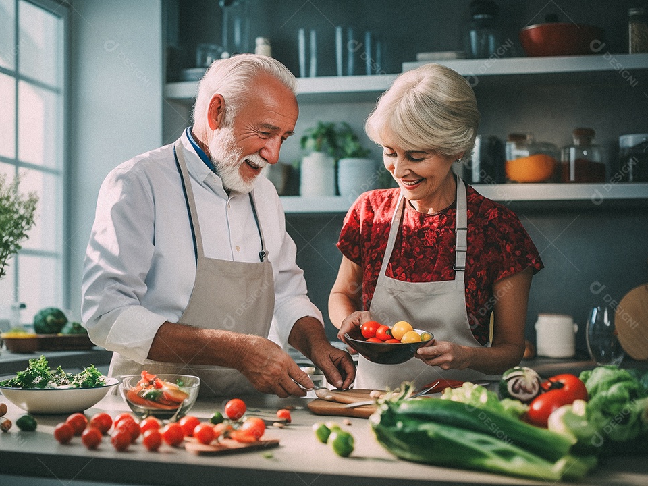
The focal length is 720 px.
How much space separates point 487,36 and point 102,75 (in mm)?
1863

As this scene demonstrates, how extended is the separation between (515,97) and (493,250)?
1.60m

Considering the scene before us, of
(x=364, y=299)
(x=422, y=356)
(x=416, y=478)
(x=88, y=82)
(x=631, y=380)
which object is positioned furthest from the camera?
(x=88, y=82)

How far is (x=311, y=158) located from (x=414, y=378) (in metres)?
1.49

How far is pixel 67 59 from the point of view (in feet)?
11.7

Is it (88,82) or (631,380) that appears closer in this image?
(631,380)

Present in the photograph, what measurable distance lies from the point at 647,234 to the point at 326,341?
6.93 feet

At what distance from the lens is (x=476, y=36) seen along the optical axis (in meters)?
3.14

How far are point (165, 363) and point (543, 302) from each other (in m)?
2.20

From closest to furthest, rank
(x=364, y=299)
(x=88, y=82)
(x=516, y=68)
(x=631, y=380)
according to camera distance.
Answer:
(x=631, y=380) → (x=364, y=299) → (x=516, y=68) → (x=88, y=82)

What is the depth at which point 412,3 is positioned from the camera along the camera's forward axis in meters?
3.54

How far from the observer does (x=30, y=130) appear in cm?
339

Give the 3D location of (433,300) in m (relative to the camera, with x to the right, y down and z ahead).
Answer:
(0.32, 0.17, 2.08)

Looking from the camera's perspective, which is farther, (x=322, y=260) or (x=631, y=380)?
(x=322, y=260)

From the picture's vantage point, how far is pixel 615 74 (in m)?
3.10

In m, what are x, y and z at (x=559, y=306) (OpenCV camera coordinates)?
(1.11, 0.30, 3.40)

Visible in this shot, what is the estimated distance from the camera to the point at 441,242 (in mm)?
2113

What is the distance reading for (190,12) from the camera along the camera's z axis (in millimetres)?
3778

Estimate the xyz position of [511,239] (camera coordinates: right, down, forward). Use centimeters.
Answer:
(53, -1, 204)

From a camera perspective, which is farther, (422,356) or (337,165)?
(337,165)

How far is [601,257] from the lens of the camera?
11.1 ft

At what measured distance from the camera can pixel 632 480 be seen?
1033 millimetres

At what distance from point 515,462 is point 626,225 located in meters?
2.64
